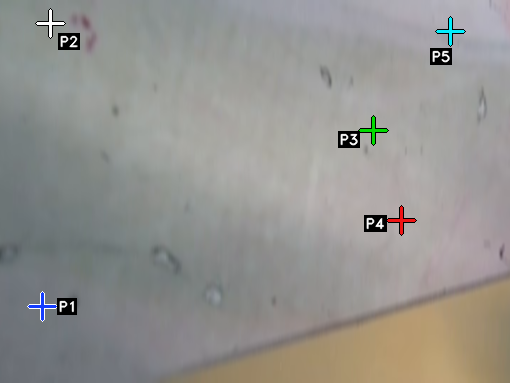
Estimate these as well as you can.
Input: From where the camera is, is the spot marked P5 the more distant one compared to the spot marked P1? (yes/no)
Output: yes
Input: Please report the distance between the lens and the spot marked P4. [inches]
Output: 4.1
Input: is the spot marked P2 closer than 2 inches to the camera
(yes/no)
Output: no
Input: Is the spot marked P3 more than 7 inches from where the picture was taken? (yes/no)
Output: no
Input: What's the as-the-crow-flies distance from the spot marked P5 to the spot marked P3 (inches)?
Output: 1.5
